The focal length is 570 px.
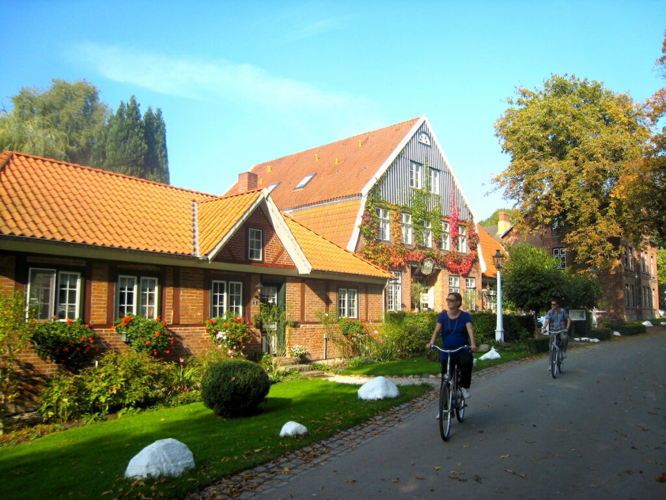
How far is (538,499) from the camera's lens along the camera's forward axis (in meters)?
5.36

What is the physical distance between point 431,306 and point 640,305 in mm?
28881

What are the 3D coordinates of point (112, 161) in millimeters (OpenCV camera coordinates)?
(-19188, -7715, 49312)

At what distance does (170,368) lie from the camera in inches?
496

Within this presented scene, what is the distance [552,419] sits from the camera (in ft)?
29.0

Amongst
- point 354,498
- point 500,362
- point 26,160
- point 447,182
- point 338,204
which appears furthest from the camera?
point 447,182

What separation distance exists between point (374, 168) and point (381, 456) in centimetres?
2093

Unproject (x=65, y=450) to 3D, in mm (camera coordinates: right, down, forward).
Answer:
(-3924, 2942, 8320)

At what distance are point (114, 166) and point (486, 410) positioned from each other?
1829 inches

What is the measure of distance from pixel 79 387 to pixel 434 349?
6.92 metres

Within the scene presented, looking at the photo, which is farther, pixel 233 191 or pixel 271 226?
pixel 233 191

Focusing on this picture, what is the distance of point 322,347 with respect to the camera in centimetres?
1927

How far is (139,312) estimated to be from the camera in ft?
45.5

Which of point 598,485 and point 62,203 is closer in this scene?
point 598,485

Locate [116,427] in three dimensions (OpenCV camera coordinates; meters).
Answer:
(-3.77, 3.09, 9.90)

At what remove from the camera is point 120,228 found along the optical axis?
14008 mm

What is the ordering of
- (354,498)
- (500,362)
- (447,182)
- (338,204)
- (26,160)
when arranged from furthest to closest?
(447,182) > (338,204) > (500,362) > (26,160) > (354,498)

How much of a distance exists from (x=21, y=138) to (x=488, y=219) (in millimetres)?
60840

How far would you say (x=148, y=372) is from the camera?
11.9 meters

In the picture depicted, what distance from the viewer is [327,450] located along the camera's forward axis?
25.2 ft

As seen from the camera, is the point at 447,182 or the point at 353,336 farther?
the point at 447,182

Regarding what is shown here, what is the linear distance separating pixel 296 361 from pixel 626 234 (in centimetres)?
2399

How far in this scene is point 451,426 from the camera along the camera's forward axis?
8664mm
